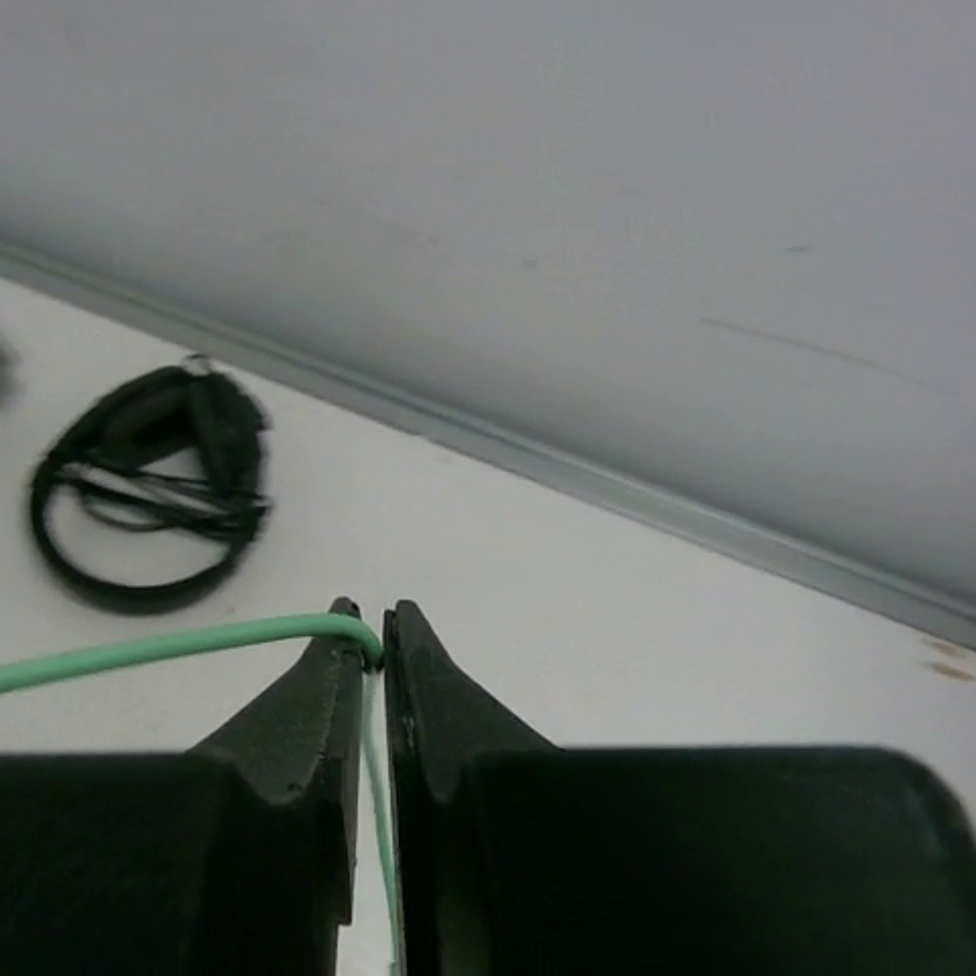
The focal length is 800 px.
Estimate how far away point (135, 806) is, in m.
0.033
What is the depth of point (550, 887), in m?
0.030
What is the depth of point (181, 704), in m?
0.513
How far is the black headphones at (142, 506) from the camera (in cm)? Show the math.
Physical size ~ 18.2 cm
Edge pixels: (65, 585), (251, 398)
Size in pixels = sqrt((251 - 65)**2 + (585 - 398)**2) = 264 px
Depth = focal length * physical size / size in pixels = 800 * 18.2 / 264 = 55.2 cm
